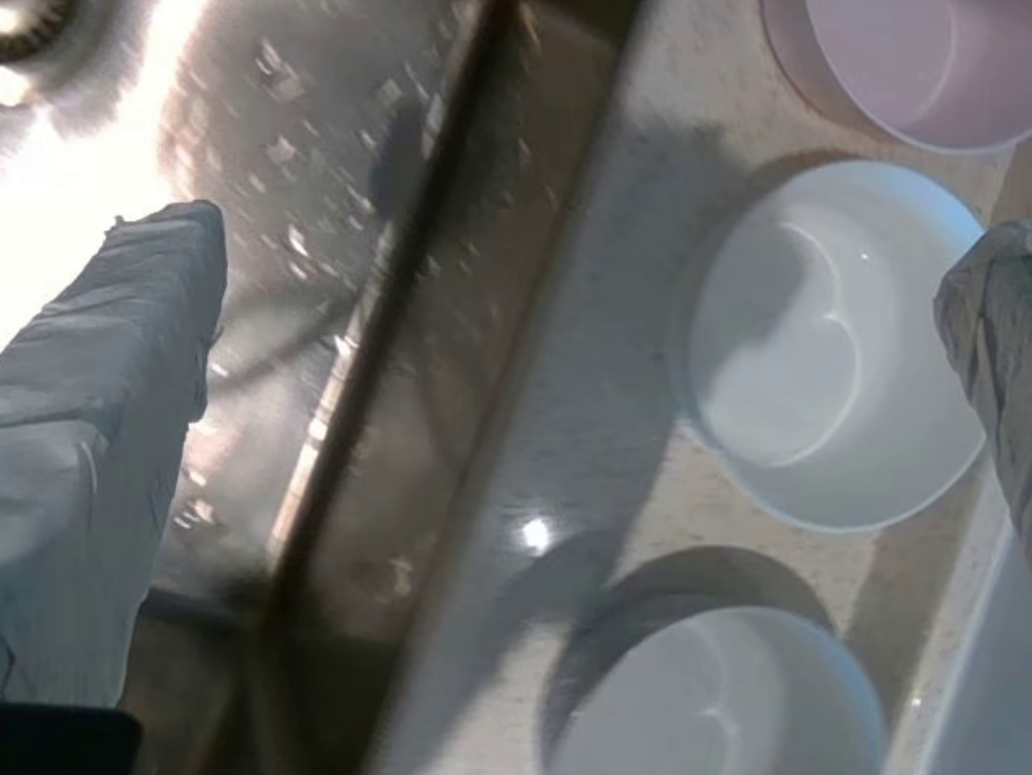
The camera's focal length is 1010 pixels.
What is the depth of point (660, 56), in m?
0.35
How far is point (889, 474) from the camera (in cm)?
36.8
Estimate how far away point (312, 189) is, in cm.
53.1
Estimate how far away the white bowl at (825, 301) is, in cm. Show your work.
Actual size ≈ 13.1 cm
Edges: (824, 166), (827, 531)
Apparent size = √((827 − 824)² + (531 − 166)²) = 365 px
Distance = focal length × actual size / apparent size = 1010 × 13.1 / 365 = 36.2 cm
